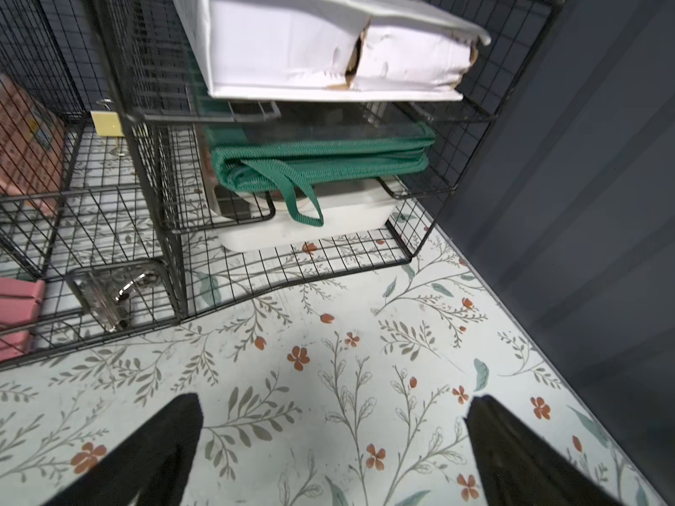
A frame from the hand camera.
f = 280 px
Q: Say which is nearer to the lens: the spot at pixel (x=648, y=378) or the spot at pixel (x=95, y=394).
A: spot at pixel (x=95, y=394)
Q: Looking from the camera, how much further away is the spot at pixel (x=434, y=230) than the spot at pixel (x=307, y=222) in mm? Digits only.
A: 143
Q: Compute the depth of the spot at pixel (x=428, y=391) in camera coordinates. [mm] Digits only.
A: 225
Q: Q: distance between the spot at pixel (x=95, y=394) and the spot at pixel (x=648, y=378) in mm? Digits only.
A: 413
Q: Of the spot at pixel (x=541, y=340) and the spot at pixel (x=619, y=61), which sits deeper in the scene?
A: spot at pixel (x=541, y=340)
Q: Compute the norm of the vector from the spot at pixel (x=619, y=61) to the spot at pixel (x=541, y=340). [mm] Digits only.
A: 243
